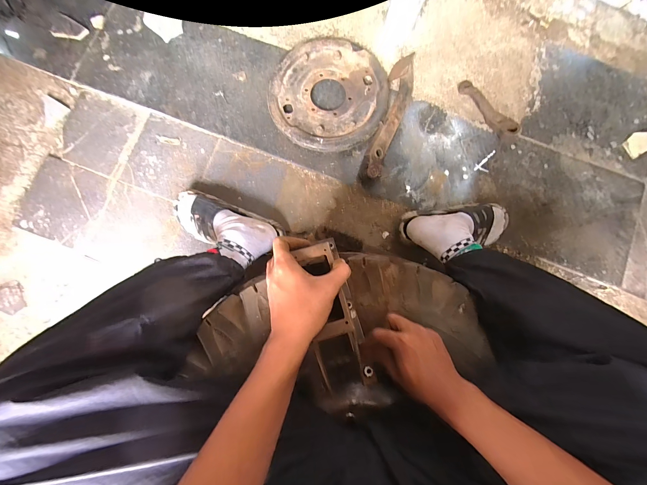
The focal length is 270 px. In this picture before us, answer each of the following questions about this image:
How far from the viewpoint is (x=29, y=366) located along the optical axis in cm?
29.9

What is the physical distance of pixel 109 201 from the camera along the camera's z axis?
2.175 feet

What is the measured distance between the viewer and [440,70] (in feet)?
2.327

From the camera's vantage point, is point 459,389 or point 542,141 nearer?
point 459,389

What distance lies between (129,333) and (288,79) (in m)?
0.633

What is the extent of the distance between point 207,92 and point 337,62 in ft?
1.090

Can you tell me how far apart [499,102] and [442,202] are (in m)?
0.304

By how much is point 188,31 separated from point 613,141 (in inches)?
43.44

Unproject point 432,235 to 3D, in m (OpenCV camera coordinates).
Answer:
(0.228, -0.015, 0.570)

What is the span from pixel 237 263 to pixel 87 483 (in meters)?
0.330

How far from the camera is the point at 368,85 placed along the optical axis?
68.2 centimetres

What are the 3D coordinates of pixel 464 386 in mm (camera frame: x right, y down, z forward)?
(183, 186, 354)

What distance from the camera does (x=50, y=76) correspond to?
0.652 m

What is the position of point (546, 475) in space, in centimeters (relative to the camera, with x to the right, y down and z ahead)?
(22.8, 23.8, 28.0)

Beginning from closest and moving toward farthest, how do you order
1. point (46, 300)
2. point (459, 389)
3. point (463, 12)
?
1. point (459, 389)
2. point (46, 300)
3. point (463, 12)

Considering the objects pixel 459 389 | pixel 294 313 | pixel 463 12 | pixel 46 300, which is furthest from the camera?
pixel 463 12

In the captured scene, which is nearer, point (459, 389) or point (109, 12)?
point (459, 389)

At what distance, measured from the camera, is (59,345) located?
0.322m

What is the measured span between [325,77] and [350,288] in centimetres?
53.0

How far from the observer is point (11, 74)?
65.0 cm

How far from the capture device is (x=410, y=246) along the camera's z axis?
25.62 inches

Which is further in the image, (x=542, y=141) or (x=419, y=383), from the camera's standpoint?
(x=542, y=141)

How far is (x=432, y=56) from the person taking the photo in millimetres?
707
